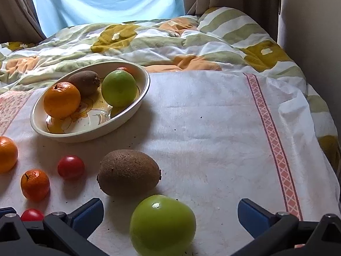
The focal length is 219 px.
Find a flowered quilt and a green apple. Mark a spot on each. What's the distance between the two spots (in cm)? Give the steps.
Flowered quilt: at (166, 42), depth ≈ 80.9 cm
Green apple: at (163, 226), depth ≈ 15.3 cm
Difference in the image plane ≈ 48.7 cm
Depth difference = 80.9 − 15.3 = 65.6 cm
Distance = √(difference in the image plane² + depth difference²) = √(48.7² + 65.6²) = 81.7 cm
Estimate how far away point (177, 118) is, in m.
0.299
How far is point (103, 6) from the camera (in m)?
1.282
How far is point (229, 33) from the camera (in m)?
0.911
